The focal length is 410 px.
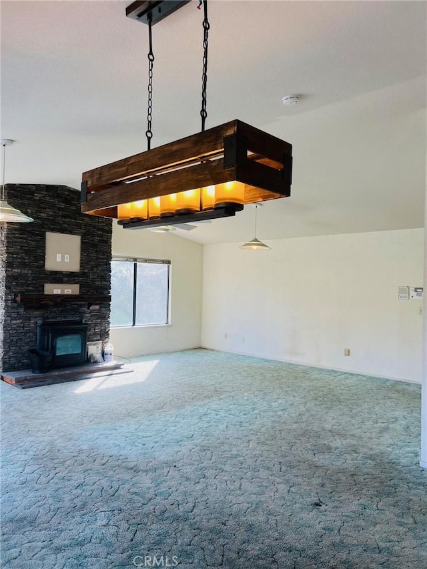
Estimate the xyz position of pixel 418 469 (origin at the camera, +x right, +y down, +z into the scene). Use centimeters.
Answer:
(169, 153, 340)

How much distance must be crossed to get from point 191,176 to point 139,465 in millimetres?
2693

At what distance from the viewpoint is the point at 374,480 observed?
3189mm

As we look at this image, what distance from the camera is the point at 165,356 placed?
830 cm

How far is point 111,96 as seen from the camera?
301 cm

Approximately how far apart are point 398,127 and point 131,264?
5.76 meters

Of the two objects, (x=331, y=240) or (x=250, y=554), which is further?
(x=331, y=240)

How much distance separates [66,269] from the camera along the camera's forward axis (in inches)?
264

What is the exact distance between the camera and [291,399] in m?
5.41

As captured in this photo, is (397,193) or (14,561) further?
(397,193)

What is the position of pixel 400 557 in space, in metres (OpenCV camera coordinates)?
(1.04, 1.51, 2.28)

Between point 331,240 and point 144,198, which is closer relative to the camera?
point 144,198

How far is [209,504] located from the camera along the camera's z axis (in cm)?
279

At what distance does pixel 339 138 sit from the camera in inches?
154

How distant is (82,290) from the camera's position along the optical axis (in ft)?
22.6

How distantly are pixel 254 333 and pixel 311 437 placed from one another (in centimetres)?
462

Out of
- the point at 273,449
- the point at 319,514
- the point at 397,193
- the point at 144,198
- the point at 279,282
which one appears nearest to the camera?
the point at 144,198

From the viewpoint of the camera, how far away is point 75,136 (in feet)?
12.9

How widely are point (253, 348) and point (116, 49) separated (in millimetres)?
6992

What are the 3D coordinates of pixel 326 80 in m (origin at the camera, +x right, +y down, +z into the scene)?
(0.76, -1.37, 2.76)

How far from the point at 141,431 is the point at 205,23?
3.56 m

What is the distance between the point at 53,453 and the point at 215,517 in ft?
5.48

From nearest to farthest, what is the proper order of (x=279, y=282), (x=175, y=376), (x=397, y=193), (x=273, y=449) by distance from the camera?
1. (x=273, y=449)
2. (x=397, y=193)
3. (x=175, y=376)
4. (x=279, y=282)
